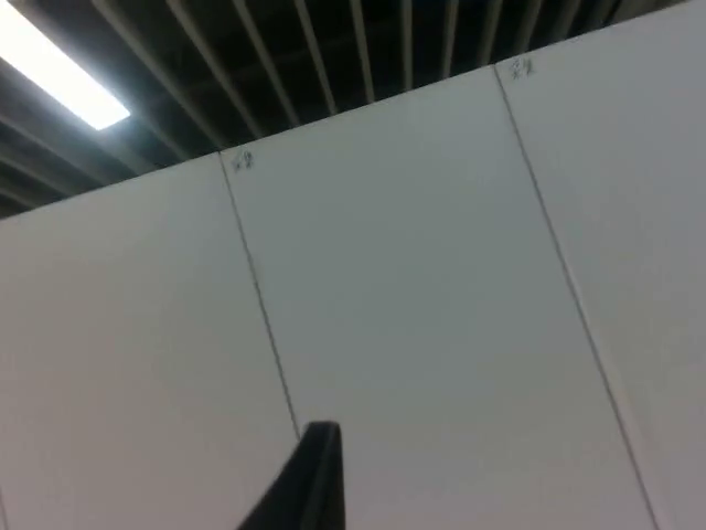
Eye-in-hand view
The distance between the lens and pixel <140, 186> is 38.5 in.
The estimated depth of pixel <419, 163> from the camera is 36.8 in.
Along the camera's viewing axis, pixel <85, 497> is 35.7 in out.
The distance between the lens and pixel <237, 243> is 37.2 in.
The range from the camera to pixel <51, 197> is 128.3 in.
